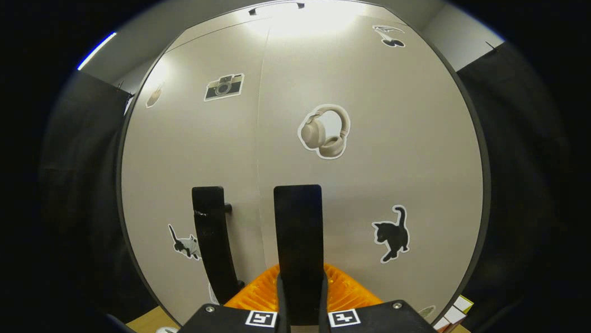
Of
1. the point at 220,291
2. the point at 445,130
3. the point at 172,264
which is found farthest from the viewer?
the point at 172,264

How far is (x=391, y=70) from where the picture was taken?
159 mm

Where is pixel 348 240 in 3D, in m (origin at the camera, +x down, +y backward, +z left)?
(0.074, -0.143, -0.047)

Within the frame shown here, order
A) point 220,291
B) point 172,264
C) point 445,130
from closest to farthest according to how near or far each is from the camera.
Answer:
point 220,291
point 445,130
point 172,264

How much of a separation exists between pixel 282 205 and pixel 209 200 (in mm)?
62

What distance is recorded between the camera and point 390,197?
142mm

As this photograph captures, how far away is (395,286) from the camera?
0.126 meters

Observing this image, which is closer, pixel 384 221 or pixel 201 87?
pixel 384 221

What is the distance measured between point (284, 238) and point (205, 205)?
0.070 m

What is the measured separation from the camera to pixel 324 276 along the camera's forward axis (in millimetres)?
103

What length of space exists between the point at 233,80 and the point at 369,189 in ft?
0.655

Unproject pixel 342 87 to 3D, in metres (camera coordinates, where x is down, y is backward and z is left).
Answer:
(-0.093, -0.164, -0.047)

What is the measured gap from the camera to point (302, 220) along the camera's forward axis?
0.109 metres

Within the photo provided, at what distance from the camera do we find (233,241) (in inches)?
6.18

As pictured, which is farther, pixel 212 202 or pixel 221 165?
pixel 221 165

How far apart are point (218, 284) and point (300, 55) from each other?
11.29 inches

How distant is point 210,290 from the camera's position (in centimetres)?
15.3

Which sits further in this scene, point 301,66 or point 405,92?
point 301,66

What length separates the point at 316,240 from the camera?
4.18 inches

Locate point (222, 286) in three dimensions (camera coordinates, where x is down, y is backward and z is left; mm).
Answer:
(121, -117, 68)

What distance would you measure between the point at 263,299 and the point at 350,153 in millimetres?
145

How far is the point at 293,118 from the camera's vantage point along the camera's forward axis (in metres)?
0.165

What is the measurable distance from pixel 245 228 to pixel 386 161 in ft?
0.491
